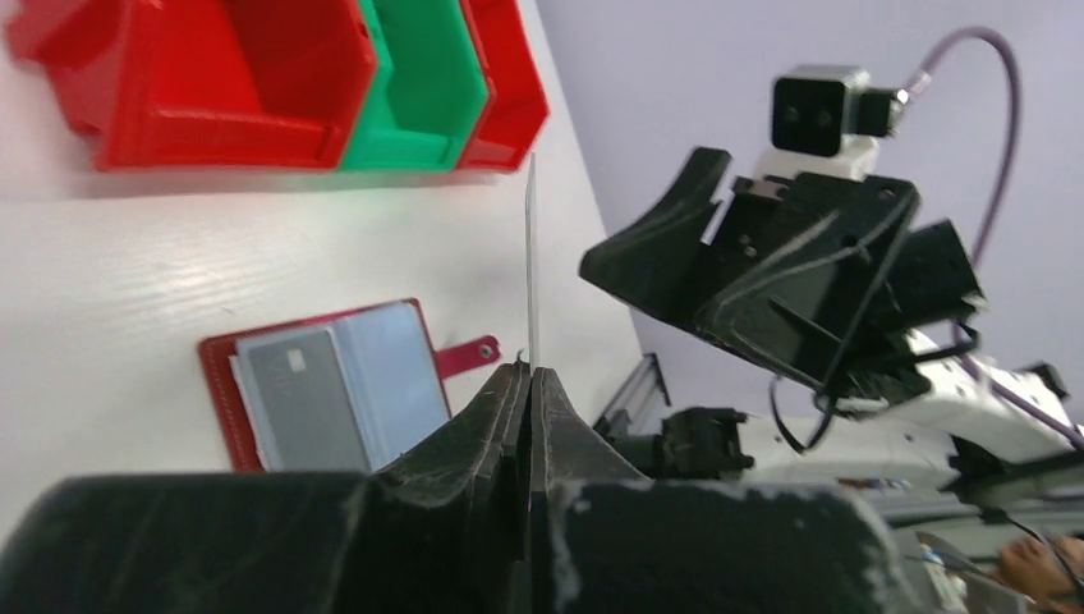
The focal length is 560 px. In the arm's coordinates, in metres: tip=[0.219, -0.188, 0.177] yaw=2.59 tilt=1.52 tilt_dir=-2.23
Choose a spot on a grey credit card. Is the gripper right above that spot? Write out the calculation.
Grey credit card: pixel (288, 361)
Spot straight below the gripper: (158, 462)
Offset right in the image ≈ 0.040 m
Offset up in the image ≈ 0.062 m
Image right, in the arm's axes = (cos(yaw), sin(yaw)) = (cos(2.59), sin(2.59)) = (-0.852, 0.524)
Image up, in the arm's axes = (-sin(yaw), cos(yaw)) = (-0.524, -0.852)
Move = offset right × image right + offset up × image up = 0.040 × (-0.852, 0.524) + 0.062 × (-0.524, -0.852) = (-0.067, -0.032) m
Goal = tip + move = (0.219, -0.188) + (-0.067, -0.032) = (0.152, -0.220) m
Distance to move = √((-0.067)² + (-0.032)²) = 0.074 m
Lined up (within 0.02 m)? 0.074 ≥ 0.02, so no
